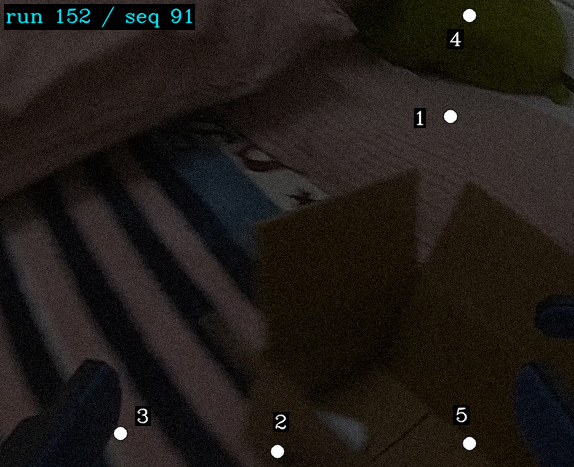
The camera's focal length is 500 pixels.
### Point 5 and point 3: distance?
26.0 centimetres

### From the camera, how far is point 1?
57.8 centimetres

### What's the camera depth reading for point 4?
59.4 centimetres

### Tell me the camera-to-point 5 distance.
34.5 centimetres

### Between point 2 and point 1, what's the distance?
45.6 centimetres

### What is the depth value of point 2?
28.4 centimetres

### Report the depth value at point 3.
30.8 centimetres

